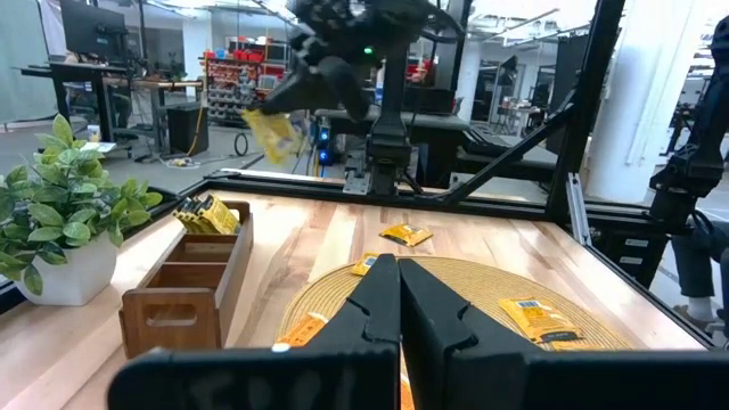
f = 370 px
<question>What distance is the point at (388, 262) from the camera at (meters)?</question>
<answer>0.099 meters</answer>
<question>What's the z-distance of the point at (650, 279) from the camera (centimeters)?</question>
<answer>91.3 centimeters</answer>
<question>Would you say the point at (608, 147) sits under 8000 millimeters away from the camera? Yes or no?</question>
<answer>yes</answer>
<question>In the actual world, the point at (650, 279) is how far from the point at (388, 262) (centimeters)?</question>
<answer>108.8 centimeters</answer>
